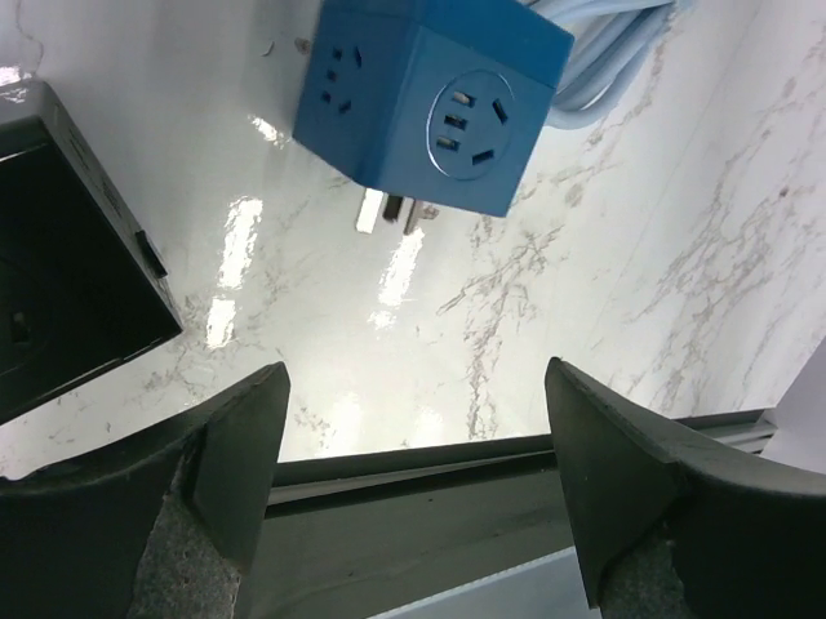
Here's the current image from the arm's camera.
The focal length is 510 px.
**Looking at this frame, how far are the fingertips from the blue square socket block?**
Roughly 7.8cm

